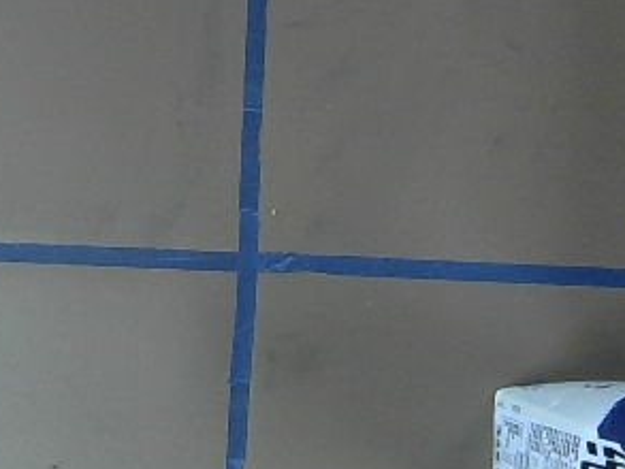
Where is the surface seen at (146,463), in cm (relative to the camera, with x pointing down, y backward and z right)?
(11.7, -49.5, -8.5)

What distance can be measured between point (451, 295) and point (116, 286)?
171 millimetres

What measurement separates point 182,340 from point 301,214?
0.289 ft

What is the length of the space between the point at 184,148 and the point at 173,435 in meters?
0.15

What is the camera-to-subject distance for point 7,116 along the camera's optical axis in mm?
484

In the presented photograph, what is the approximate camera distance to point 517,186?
20.24 inches

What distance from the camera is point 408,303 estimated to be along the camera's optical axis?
1.669 ft

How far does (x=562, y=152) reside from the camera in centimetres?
51.6

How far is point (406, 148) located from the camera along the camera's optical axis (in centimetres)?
50.7

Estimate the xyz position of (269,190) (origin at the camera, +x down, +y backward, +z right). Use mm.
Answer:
(-22, -500, -22)

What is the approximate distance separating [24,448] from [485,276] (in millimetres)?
251

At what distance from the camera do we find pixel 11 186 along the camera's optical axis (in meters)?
0.48

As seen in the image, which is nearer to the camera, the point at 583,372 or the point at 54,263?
the point at 54,263

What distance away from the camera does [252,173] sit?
0.50 metres

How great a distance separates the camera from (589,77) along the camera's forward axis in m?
0.52

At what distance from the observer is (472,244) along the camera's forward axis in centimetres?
51.2

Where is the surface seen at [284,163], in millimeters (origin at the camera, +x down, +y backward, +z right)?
(-36, -500, -14)

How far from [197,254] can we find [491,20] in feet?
0.62
